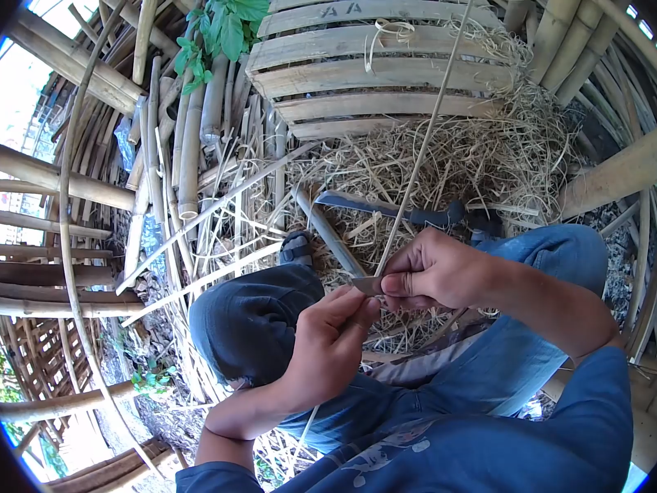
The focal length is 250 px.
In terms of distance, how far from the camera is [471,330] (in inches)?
17.84

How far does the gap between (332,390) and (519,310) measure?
7.53 inches

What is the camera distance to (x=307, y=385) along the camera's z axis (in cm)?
19.0

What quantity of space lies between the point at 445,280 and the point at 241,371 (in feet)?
0.835

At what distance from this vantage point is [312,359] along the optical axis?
0.195 metres

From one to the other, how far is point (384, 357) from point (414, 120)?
2.025 ft

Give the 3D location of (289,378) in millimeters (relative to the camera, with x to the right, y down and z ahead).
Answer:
(-36, 118, 202)

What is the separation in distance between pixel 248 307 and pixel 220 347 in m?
0.065

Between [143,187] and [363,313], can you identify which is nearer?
[363,313]

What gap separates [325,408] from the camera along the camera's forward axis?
0.319 metres

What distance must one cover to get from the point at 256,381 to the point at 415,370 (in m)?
0.338

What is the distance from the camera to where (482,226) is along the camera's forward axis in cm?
58.7

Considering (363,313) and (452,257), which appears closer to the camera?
(452,257)

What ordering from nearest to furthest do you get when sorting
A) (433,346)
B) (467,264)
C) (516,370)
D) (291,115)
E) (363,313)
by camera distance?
(467,264)
(363,313)
(516,370)
(433,346)
(291,115)

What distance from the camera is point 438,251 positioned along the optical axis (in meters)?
0.199

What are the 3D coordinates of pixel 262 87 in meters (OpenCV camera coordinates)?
(-0.157, -0.361, 0.481)

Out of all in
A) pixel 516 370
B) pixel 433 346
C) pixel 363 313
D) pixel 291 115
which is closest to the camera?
pixel 363 313

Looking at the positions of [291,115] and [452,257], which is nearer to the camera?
[452,257]

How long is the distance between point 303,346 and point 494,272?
0.568 feet

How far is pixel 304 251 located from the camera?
0.710 metres

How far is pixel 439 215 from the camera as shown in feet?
1.857

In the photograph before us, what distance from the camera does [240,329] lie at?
27.8cm

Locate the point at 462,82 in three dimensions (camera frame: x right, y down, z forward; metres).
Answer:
(0.282, -0.348, 0.397)
